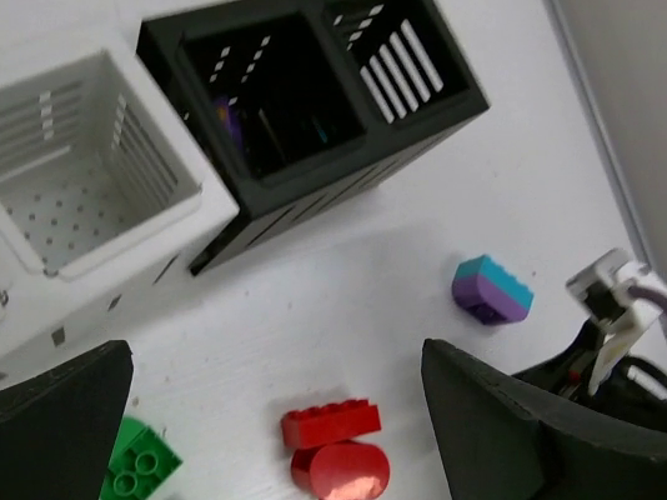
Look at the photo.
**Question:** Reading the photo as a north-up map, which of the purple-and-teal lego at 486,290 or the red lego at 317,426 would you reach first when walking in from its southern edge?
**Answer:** the red lego

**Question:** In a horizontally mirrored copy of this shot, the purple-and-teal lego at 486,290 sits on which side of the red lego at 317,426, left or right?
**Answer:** left

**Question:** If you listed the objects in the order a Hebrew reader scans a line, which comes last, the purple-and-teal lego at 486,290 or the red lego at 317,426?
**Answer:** the red lego

